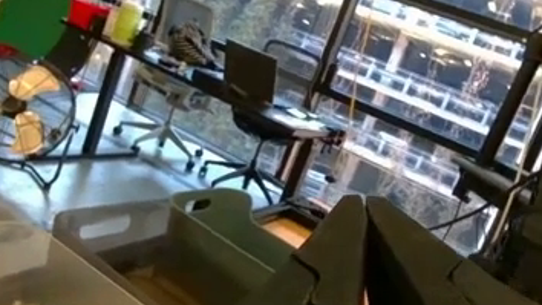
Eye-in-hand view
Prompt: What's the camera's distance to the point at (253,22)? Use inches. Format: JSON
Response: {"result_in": 153.3}

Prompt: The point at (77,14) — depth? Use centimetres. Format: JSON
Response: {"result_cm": 260.6}

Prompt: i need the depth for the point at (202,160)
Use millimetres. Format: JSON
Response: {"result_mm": 3620}

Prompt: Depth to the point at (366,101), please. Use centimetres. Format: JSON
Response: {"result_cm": 353.5}

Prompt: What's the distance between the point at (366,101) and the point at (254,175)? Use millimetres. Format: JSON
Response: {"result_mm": 958}

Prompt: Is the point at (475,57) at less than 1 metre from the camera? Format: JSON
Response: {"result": false}

